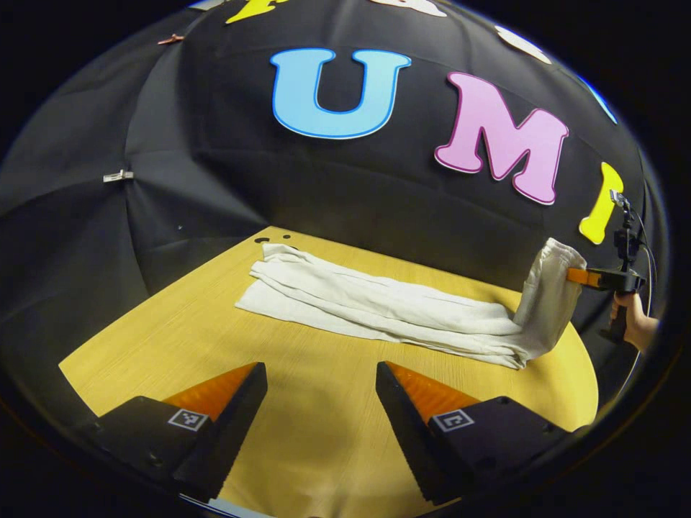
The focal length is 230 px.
**Question:** Depth order question: does the spot at pixel (469,329) come after the spot at pixel (440,406) going away from the camera? Return a boolean.
**Answer:** True

**Question:** Let me know the depth of the spot at pixel (150,240).
**Answer:** About 560 millimetres

**Question:** Any idea how far the spot at pixel (150,240) is from the spot at pixel (415,159)?
**Answer:** About 831 millimetres

